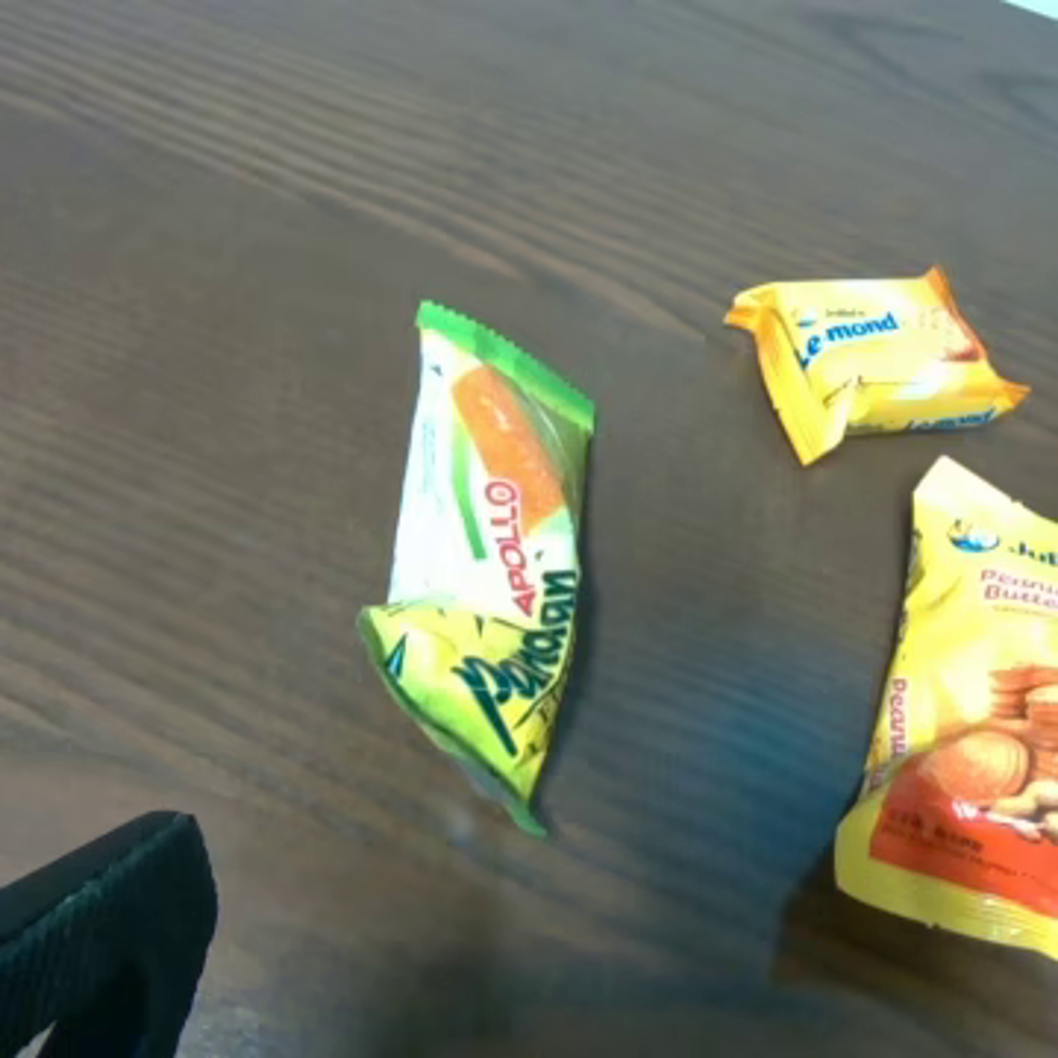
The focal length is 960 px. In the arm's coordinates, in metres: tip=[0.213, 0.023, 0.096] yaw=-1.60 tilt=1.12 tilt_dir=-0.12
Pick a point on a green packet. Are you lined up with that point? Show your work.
Green packet: at (468, 633)
Spot straight below the gripper: (517, 1047)
Gap right in the image ≈ -0.020 m
Gap up in the image ≈ 0.070 m
Image right, in the arm's axes = (cos(yaw), sin(yaw)) = (cos(-1.60), sin(-1.60)) = (-0.029, -1.000)
Image up, in the arm's axes = (-sin(yaw), cos(yaw)) = (1.000, -0.029)
Move = gap right × image right + gap up × image up = -0.020 × (-0.029, -1.000) + 0.070 × (1.000, -0.029) = (0.071, 0.018) m
New position = tip + move = (0.213, 0.023) + (0.071, 0.018) = (0.284, 0.041) m
Length of the move = √(0.071² + 0.018²) = 0.073 m
Lined up (within 0.02 m)? 0.073 ≥ 0.02, so no
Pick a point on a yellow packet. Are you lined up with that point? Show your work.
Yellow packet: at (965, 833)
Spot straight below the gripper: (517, 1047)
Gap right in the image ≈ 0.087 m
Gap up in the image ≈ 0.040 m
Image right, in the arm's axes = (cos(yaw), sin(yaw)) = (cos(-1.60), sin(-1.60)) = (-0.029, -1.000)
Image up, in the arm's axes = (-sin(yaw), cos(yaw)) = (1.000, -0.029)
Move = gap right × image right + gap up × image up = 0.087 × (-0.029, -1.000) + 0.040 × (1.000, -0.029) = (0.037, -0.088) m
New position = tip + move = (0.213, 0.023) + (0.037, -0.088) = (0.250, -0.065) m
Length of the move = √(0.037² + (-0.088)²) = 0.095 m
Lined up (within 0.02 m)? 0.095 ≥ 0.02, so no
